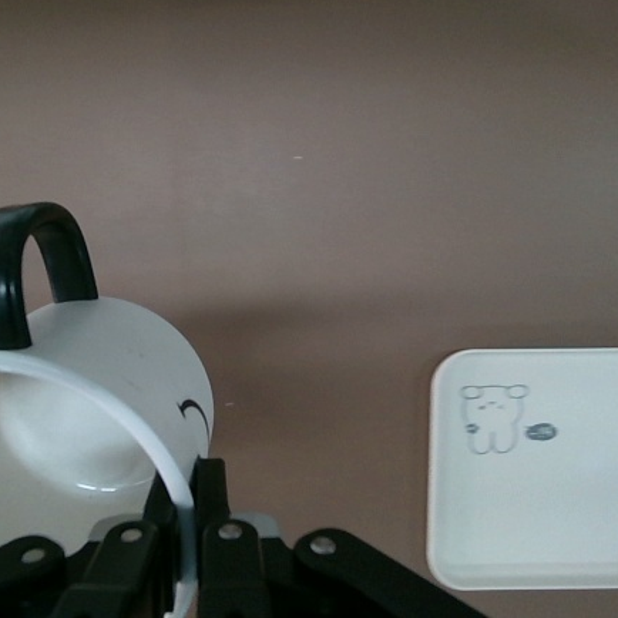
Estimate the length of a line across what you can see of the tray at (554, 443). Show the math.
True size ≈ 21.9 cm
Opposite edges: (553, 349), (553, 587)
Size in pixels = 587 - 349 = 238 px
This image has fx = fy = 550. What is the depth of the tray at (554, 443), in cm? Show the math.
Distance = focal length × true size / size in pixels = 550 × 21.9 / 238 = 50.6 cm
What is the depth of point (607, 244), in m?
0.477
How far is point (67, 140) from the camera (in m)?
0.462
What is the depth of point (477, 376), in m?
0.483
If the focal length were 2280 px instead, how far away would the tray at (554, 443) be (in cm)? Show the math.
Distance = focal length × true size / size in pixels = 2280 × 21.9 / 238 = 209.8 cm
